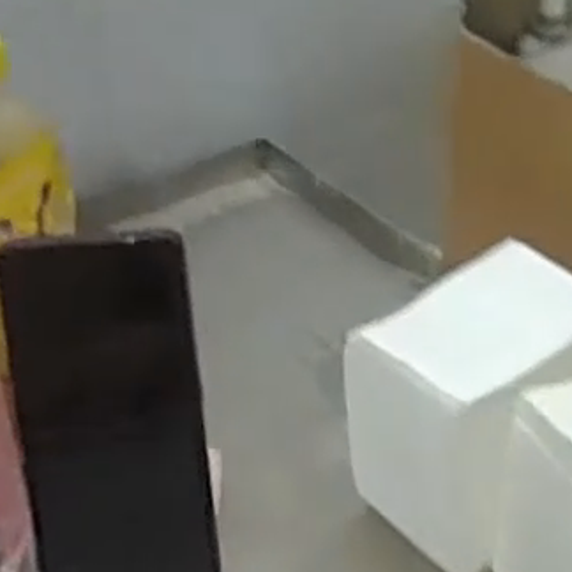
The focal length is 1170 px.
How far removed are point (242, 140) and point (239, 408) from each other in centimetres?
26.8

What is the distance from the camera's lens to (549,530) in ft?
1.58

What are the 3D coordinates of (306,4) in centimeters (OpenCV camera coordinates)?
(1.4, -20.2, 82.3)

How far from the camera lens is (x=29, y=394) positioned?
19.36 inches

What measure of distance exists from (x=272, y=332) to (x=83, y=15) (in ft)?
0.81

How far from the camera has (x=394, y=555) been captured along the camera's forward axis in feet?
1.81

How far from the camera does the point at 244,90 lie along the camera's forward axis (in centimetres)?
82.1

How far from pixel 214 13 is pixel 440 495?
0.41 m

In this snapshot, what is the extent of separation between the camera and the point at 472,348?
494 millimetres

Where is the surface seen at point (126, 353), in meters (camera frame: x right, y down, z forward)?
(-0.064, 0.027, 0.484)

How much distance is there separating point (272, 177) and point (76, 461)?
37.7 centimetres

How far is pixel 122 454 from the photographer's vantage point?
1.635 ft

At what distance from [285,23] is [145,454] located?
41.6cm

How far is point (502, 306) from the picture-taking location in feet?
1.70

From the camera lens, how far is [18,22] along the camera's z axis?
0.72m

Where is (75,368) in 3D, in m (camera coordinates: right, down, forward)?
(-0.085, 0.032, 0.486)

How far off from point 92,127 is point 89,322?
316mm

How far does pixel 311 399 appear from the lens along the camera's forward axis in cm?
62.8

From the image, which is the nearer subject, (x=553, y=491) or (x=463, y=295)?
(x=553, y=491)
